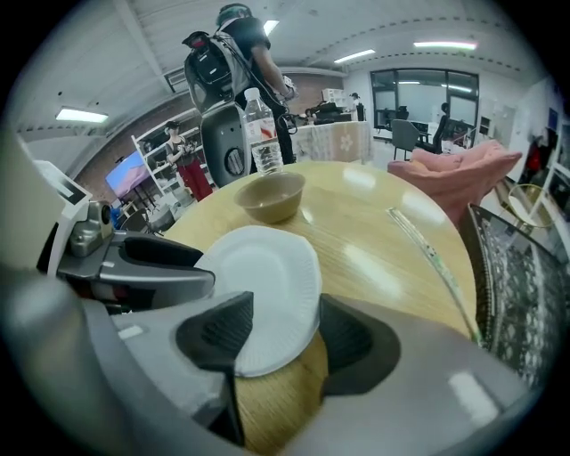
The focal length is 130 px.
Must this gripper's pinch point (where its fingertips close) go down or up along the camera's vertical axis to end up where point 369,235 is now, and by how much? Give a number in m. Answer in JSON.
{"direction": "up", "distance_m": 0.042}

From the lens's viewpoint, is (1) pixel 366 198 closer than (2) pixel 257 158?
Yes

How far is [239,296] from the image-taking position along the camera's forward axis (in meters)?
0.084

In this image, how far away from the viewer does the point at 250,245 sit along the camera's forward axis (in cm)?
12.6

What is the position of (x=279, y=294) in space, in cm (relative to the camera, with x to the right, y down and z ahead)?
(-0.7, 5.6, 10.4)

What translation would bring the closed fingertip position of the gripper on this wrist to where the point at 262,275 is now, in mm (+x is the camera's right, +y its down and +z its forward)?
(-15, -9, 8)

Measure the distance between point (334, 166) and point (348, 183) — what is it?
0.118m

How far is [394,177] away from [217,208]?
0.437 metres

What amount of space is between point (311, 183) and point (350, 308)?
0.285 metres

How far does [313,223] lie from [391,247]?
112 millimetres

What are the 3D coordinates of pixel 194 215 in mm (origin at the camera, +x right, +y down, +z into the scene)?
(-252, -30, 321)

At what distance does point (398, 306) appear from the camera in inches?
3.67

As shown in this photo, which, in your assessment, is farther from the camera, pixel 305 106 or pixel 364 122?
pixel 305 106

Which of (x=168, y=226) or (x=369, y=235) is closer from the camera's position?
(x=369, y=235)

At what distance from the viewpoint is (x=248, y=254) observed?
0.125 m

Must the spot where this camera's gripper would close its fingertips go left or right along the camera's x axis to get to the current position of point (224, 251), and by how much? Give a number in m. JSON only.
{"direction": "left", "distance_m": 0.057}

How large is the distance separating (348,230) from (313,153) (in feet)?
4.205

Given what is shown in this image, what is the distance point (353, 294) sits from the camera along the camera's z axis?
0.114 meters

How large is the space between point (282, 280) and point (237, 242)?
58 mm

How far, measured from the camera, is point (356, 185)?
0.848 feet

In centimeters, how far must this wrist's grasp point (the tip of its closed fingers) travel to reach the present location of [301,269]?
2.6

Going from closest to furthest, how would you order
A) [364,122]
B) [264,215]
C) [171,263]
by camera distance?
[171,263]
[264,215]
[364,122]

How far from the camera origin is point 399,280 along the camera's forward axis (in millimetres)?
109

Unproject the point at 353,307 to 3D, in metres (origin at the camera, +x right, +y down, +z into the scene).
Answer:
(0.037, 0.045, 0.064)

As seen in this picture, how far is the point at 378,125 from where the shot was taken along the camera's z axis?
361.0 centimetres

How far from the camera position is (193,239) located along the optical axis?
242 mm

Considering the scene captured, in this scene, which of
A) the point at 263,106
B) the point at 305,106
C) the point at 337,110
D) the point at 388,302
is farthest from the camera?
the point at 305,106
